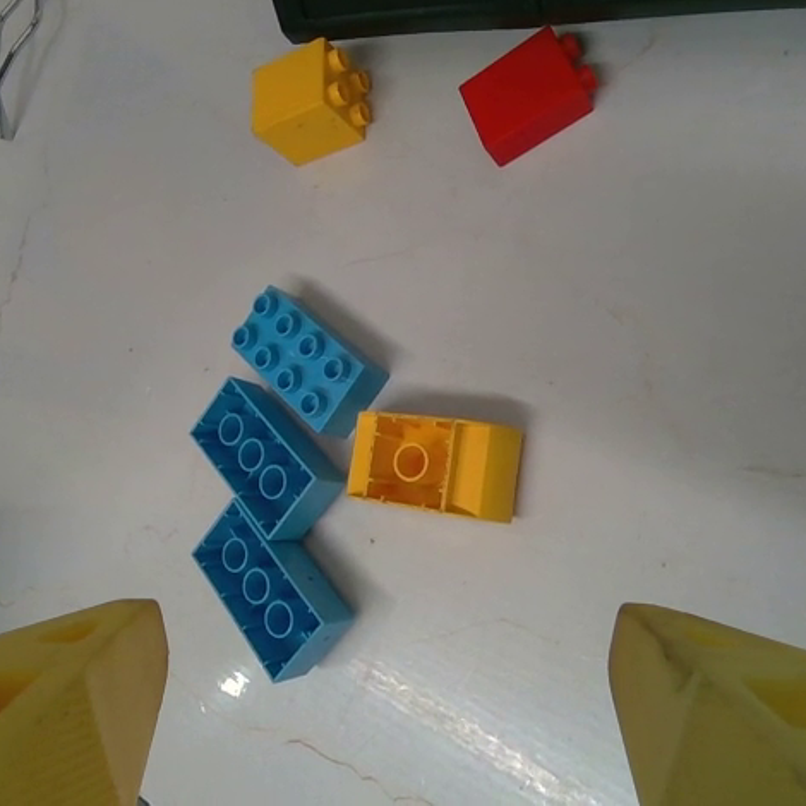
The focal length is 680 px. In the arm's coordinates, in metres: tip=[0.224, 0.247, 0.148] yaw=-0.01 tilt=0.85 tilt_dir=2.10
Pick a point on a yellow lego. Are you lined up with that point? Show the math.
Yellow lego: pixel (311, 112)
Spot straight below the gripper: (611, 593)
Gap right in the picture ≈ -0.098 m
Gap up in the picture ≈ 0.187 m
Picture right, in the arm's axes = (cos(yaw), sin(yaw)) = (cos(-0.01), sin(-0.01)) = (1.000, -0.010)
Picture up, in the arm's axes = (-sin(yaw), cos(yaw)) = (0.010, 1.000)
Move = gap right × picture right + gap up × picture up = -0.098 × (1.000, -0.010) + 0.187 × (0.010, 1.000) = (-0.096, 0.188) m
Goal = tip + move = (0.224, 0.247) + (-0.096, 0.188) = (0.128, 0.435) m
Length of the move = √((-0.096)² + 0.188²) = 0.211 m
Lined up (within 0.02 m)? 0.211 ≥ 0.02, so no
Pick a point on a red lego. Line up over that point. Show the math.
Red lego: pixel (537, 90)
Spot straight below the gripper: (611, 593)
Gap right in the picture ≈ -0.009 m
Gap up in the picture ≈ 0.171 m
Picture right, in the arm's axes = (cos(yaw), sin(yaw)) = (cos(-0.01), sin(-0.01)) = (1.000, -0.010)
Picture up, in the arm's axes = (-sin(yaw), cos(yaw)) = (0.010, 1.000)
Move = gap right × picture right + gap up × picture up = -0.009 × (1.000, -0.010) + 0.171 × (0.010, 1.000) = (-0.007, 0.171) m
Goal = tip + move = (0.224, 0.247) + (-0.007, 0.171) = (0.217, 0.418) m
Length of the move = √((-0.007)² + 0.171²) = 0.171 m
Lined up before the move (within 0.02 m)? 0.171 ≥ 0.02, so no
